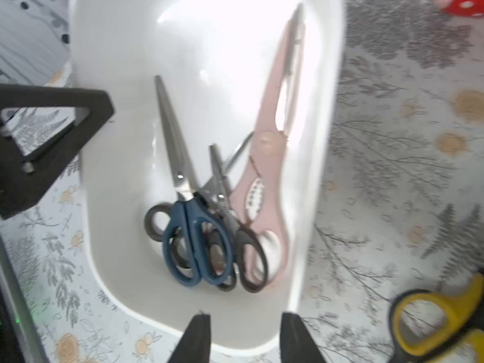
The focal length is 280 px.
For a student exercise: find the displacement, in the gripper frame, from the fingertips to the pink scissors.
Right 17mm; up 9mm; forward 138mm.

